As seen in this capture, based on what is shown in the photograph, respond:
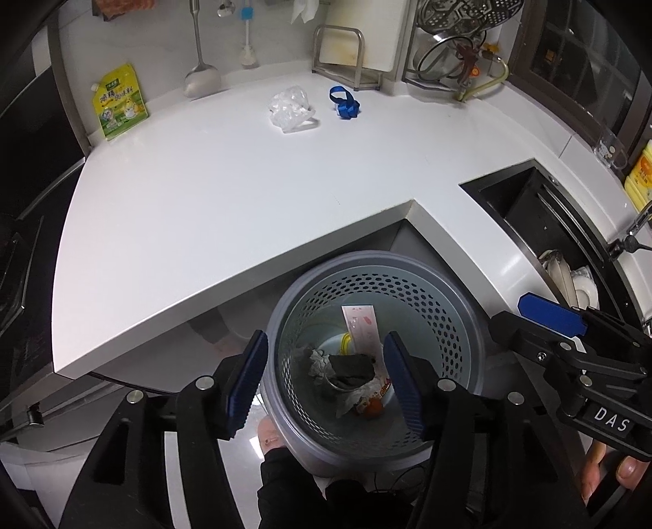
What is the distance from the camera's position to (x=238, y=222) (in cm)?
24.4

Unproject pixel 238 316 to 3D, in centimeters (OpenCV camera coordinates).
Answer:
(-11.9, 6.0, 32.2)

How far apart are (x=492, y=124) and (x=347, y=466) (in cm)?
84.4

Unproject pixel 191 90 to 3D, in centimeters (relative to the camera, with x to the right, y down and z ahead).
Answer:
(-32.0, -43.5, 41.2)

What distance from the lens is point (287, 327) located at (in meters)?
0.29

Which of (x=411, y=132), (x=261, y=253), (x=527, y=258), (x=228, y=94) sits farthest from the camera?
(x=228, y=94)

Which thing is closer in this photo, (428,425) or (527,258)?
(428,425)

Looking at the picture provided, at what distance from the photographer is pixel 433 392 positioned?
0.07 meters

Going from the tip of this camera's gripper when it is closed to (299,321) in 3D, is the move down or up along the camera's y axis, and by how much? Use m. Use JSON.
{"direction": "down", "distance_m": 0.030}

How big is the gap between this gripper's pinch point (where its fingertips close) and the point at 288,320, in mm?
160

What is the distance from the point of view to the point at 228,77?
47.2 cm

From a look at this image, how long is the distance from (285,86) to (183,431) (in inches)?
26.06

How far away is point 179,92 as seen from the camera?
16.87 inches

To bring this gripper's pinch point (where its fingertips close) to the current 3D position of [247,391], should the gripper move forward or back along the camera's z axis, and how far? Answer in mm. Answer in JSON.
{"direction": "back", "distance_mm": 50}

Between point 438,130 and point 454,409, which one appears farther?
point 438,130

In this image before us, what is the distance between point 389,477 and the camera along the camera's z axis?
2.164 ft

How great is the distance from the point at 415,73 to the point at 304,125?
365 millimetres

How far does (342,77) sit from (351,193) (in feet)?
1.52

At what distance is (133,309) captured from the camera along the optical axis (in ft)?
0.61

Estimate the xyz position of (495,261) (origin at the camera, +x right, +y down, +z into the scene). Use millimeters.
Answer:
(199, -13, 244)

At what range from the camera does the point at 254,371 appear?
91 mm

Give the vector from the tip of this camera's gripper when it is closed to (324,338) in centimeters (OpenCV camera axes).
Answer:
(-0.4, 9.9, 36.3)

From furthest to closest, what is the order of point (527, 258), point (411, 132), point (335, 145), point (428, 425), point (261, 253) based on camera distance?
point (411, 132) → point (335, 145) → point (527, 258) → point (261, 253) → point (428, 425)

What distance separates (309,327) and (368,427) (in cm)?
21.5

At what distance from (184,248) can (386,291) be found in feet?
0.92

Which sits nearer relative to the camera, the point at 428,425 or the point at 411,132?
the point at 428,425

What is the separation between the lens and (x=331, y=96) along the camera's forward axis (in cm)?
36.6
